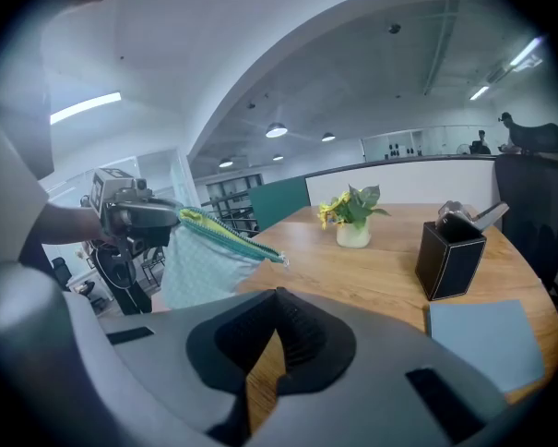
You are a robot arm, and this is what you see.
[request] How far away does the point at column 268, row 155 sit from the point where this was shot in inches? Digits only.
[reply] 186.2
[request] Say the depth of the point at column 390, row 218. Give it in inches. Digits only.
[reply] 19.2
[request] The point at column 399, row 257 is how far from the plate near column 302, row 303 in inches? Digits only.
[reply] Not in this picture
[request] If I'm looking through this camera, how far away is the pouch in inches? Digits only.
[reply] 6.7
